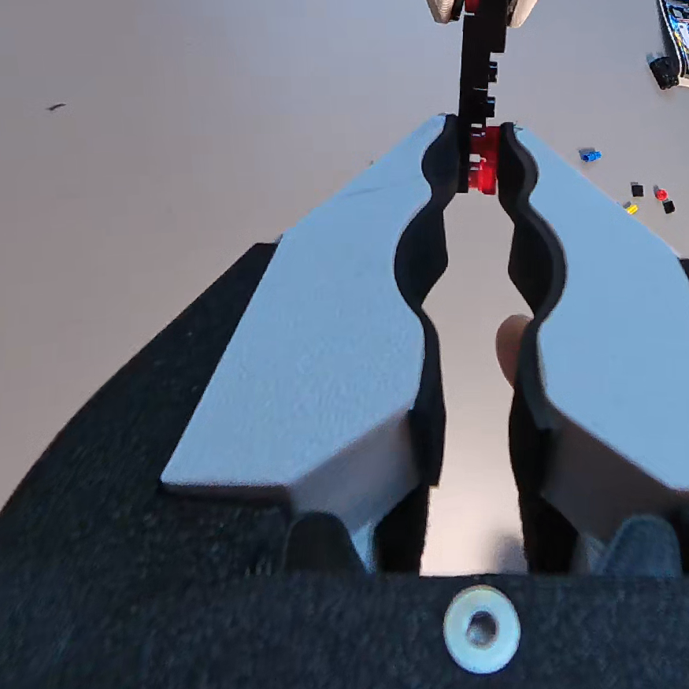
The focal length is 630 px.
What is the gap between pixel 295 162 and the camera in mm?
286

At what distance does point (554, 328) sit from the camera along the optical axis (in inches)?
3.14

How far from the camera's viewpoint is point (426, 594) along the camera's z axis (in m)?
0.06

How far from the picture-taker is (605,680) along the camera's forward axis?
0.05m

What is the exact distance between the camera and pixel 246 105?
0.28 m

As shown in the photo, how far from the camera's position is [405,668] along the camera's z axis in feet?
0.18

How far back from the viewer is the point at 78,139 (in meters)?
0.25

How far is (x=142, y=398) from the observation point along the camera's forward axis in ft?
0.27
